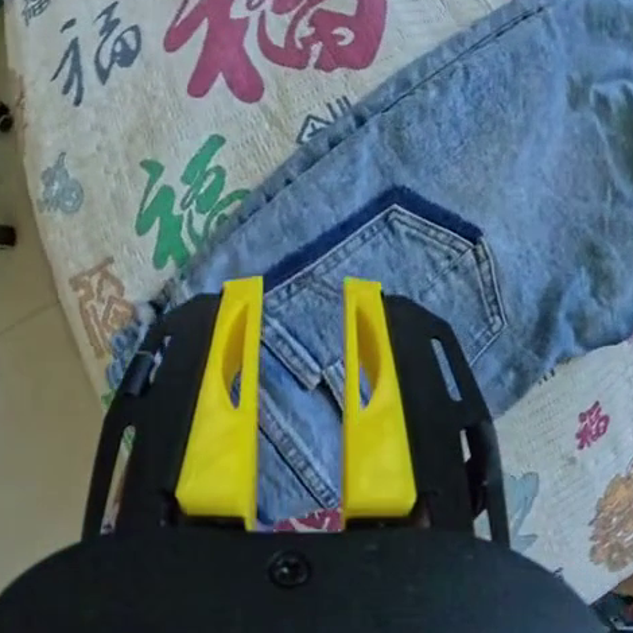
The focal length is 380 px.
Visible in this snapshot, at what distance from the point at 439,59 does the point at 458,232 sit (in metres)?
0.142

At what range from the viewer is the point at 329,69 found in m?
0.248

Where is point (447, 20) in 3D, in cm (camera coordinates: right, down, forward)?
(11.6, -24.6, 24.7)

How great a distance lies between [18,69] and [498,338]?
0.520 m

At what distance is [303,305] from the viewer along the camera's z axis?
0.256m

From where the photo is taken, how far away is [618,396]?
272 mm

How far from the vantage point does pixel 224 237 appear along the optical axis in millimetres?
254

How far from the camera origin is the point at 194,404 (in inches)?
3.13

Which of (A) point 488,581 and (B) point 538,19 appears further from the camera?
(B) point 538,19

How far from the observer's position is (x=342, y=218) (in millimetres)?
252

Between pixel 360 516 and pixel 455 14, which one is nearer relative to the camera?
pixel 360 516

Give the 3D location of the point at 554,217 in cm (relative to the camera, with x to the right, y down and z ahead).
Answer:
(18.9, -7.3, 25.9)

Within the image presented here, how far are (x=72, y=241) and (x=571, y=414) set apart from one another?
438mm

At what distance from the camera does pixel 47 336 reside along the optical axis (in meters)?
0.662

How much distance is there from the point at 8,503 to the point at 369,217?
1075 mm

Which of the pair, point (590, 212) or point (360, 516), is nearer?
point (360, 516)

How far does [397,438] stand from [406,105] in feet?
0.832

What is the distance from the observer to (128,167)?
257 millimetres

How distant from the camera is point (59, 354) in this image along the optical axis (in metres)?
0.666

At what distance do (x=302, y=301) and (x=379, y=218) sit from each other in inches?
3.04

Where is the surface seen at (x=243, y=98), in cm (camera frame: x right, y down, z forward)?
(-5.5, -16.3, 25.2)
